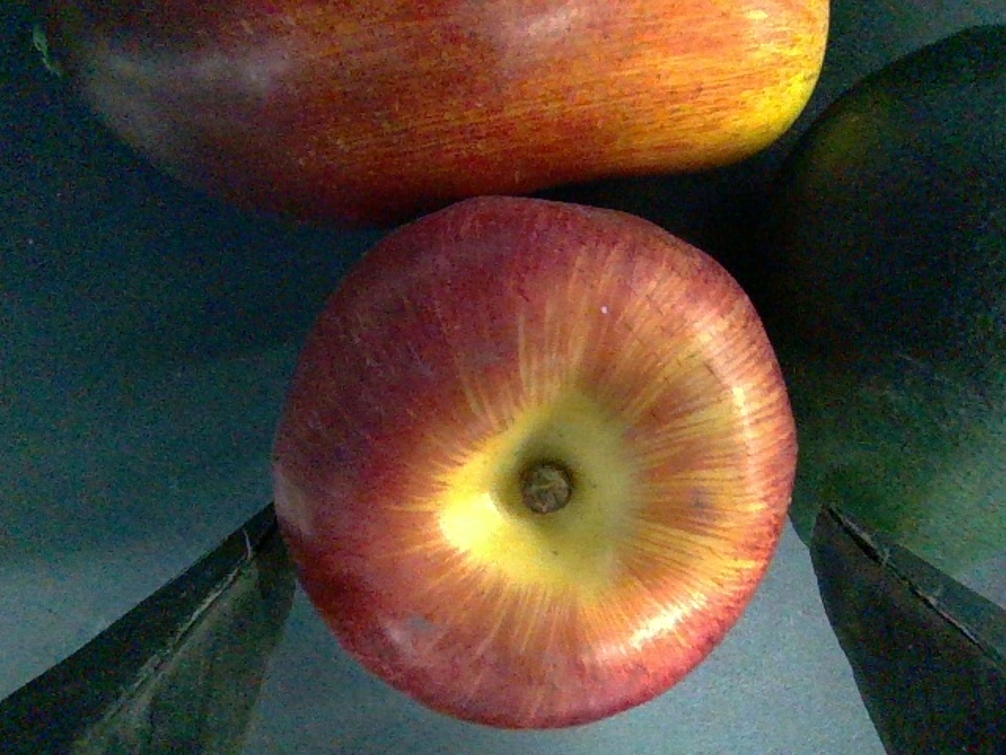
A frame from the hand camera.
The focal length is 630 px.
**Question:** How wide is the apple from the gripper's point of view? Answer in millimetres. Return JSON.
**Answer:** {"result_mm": 62}

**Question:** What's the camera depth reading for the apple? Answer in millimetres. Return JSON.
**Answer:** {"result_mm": 77}

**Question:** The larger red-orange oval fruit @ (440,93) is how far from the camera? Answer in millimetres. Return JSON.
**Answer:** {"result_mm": 79}

